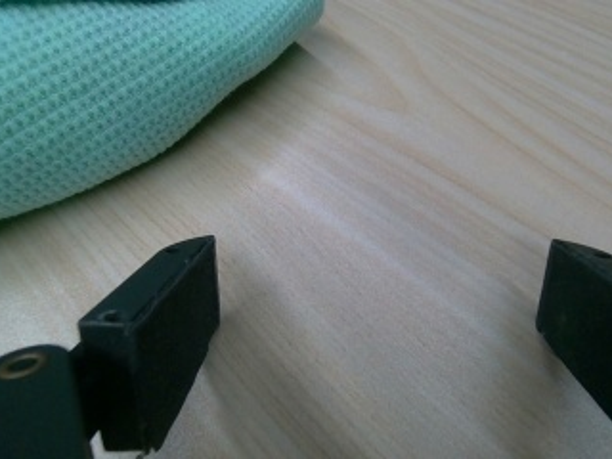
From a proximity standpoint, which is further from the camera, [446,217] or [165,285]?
[446,217]

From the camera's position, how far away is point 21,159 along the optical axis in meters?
0.107

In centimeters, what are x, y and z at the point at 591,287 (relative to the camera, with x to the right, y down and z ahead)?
(5.1, 1.0, 7.0)

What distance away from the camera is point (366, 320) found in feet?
0.334

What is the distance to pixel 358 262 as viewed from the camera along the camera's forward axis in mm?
109

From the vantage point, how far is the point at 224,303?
107 mm

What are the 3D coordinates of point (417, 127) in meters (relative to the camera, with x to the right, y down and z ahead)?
(0.036, -0.033, 0.131)

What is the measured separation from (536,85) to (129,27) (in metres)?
0.128

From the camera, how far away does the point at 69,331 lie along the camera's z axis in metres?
0.106

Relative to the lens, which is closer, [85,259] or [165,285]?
[165,285]

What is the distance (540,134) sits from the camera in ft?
0.414

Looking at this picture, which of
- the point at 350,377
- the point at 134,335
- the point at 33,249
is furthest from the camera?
the point at 33,249

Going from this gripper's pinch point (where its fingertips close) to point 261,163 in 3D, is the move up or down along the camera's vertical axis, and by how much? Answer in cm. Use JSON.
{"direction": "up", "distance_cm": 2.9}

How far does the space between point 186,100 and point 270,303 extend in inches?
2.46

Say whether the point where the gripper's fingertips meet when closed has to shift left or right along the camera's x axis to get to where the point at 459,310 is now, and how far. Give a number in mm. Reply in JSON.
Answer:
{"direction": "right", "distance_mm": 21}

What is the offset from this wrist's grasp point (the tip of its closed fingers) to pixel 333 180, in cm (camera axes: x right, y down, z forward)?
(-0.9, -2.3, 1.1)

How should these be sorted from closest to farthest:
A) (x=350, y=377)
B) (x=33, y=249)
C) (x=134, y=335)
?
(x=134, y=335) → (x=350, y=377) → (x=33, y=249)

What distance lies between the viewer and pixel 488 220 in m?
0.113

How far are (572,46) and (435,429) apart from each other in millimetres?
143

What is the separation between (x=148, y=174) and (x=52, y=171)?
0.024 metres

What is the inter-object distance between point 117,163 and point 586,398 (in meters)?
0.133

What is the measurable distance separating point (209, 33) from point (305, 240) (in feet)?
0.209

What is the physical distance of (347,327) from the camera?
101mm

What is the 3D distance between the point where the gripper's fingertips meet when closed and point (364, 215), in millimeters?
14

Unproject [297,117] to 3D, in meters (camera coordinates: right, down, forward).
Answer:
(-0.002, -0.036, 0.135)

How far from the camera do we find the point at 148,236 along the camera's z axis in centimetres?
11.7
